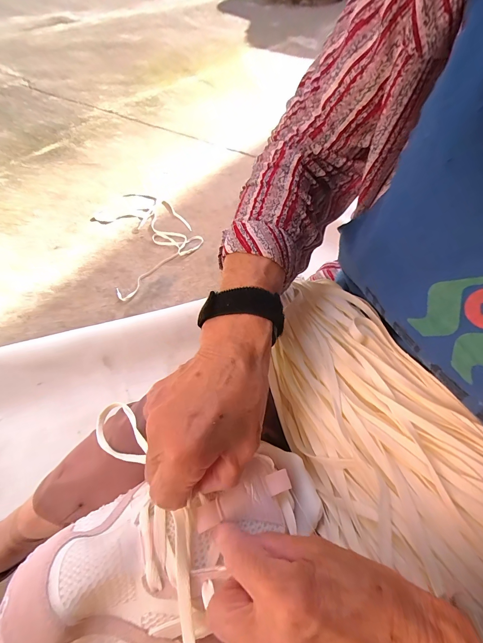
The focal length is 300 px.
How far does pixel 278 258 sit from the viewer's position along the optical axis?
0.752ft

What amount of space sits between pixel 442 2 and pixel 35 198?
1537mm

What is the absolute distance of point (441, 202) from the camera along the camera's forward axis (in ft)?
0.602

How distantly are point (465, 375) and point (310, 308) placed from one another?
13.6 cm

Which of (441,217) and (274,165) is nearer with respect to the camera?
(441,217)

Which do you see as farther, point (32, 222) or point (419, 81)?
point (32, 222)

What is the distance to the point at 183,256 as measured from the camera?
3.238 feet

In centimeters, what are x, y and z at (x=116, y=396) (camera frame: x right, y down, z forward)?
(-28.2, 17.0, 67.8)

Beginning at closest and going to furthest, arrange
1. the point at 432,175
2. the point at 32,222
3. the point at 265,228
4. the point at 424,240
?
the point at 432,175, the point at 424,240, the point at 265,228, the point at 32,222

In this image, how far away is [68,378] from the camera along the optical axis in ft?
2.239

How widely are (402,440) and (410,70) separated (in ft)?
0.827

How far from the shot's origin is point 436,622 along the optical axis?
0.468 ft

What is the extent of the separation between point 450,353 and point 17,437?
794mm

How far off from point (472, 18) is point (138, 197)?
4.081ft

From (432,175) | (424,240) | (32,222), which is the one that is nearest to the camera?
(432,175)

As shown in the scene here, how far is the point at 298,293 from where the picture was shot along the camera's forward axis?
30.5 centimetres

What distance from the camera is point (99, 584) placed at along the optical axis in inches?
7.27

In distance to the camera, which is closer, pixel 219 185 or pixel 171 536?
pixel 171 536

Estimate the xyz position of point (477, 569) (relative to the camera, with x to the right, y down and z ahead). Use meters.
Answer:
(0.153, 0.161, 0.194)

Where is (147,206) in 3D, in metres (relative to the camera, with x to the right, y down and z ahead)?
(-0.368, -0.453, 1.177)

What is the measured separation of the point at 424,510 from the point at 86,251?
1.115 meters

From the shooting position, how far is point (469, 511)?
20.4 cm

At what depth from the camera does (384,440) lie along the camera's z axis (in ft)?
0.795
